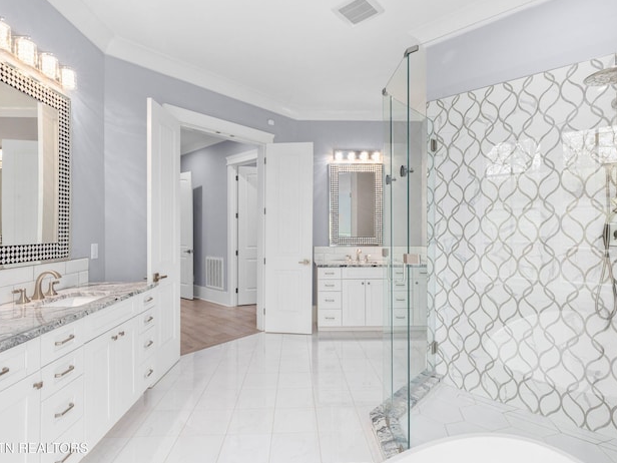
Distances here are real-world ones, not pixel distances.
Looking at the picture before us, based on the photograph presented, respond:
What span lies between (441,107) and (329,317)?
2674 millimetres

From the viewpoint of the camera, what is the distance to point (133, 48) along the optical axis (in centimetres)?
294

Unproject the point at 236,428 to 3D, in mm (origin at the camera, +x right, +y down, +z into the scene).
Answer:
(-445, 1222, 2167)

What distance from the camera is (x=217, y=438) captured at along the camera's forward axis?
206cm

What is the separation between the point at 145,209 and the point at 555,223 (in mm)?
2937

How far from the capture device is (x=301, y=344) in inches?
151

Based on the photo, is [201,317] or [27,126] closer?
[27,126]

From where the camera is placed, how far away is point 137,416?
2309mm

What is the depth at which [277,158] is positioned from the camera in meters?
4.21

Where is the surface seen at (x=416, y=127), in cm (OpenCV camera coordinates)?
(65, -63, 211)

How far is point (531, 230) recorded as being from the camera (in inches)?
81.3

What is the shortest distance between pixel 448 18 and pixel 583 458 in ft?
9.40

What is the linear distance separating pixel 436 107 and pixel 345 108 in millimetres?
2213

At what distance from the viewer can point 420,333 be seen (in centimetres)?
228

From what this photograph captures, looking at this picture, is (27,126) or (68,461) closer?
(68,461)

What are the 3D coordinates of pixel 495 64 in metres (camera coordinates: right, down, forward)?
(1.30, -1.17, 2.43)

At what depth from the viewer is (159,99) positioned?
10.4 feet

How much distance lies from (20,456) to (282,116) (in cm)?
408

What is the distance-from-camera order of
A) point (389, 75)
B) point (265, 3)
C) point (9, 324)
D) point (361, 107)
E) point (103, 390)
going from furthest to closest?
point (361, 107) → point (389, 75) → point (265, 3) → point (103, 390) → point (9, 324)

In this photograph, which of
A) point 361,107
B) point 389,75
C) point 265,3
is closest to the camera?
point 265,3

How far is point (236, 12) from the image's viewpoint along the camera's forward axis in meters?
2.57

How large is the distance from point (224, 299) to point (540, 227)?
467 cm

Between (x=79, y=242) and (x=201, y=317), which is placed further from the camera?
(x=201, y=317)
